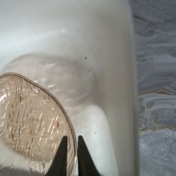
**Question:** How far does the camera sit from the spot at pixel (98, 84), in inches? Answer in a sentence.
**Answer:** The spot at pixel (98, 84) appears at a camera distance of 4.8 inches.

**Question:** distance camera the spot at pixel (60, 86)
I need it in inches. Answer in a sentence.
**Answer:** The spot at pixel (60, 86) is at a depth of 4.9 inches.

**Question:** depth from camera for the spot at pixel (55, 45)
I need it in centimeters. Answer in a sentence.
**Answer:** The camera sees the spot at pixel (55, 45) at a depth of 11.5 centimeters.

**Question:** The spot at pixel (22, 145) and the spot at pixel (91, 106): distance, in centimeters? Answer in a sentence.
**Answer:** The direct distance between the spot at pixel (22, 145) and the spot at pixel (91, 106) works out to 11.3 centimeters.

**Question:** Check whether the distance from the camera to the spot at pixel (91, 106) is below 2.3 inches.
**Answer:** No.

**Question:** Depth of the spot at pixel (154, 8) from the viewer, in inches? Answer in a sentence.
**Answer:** In this image, the depth of the spot at pixel (154, 8) is roughly 4.3 inches.

